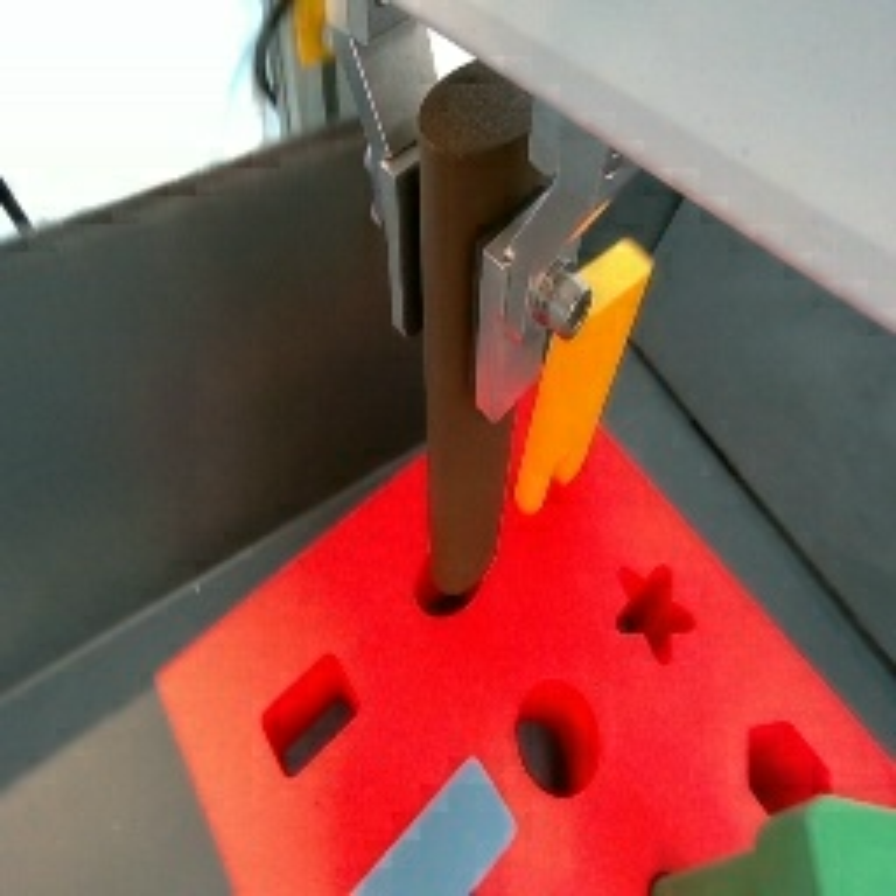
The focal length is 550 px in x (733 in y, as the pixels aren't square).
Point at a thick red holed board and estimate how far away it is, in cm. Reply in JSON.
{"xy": [684, 715], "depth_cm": 23.1}
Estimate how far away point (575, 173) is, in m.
0.104
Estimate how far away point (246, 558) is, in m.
0.304
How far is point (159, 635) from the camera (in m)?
0.281
